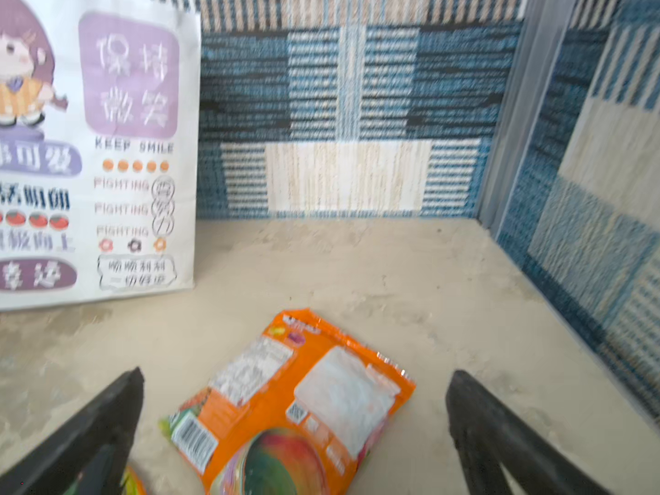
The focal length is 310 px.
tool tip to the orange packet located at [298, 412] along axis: 7.0 cm
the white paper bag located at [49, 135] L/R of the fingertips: left
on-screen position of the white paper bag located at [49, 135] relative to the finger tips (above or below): above
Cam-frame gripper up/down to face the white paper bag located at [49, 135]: up
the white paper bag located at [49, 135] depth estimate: 24.9 cm
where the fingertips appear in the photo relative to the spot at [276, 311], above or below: below
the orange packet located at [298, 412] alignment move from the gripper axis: 0.4 cm to the right, 11.9 cm down
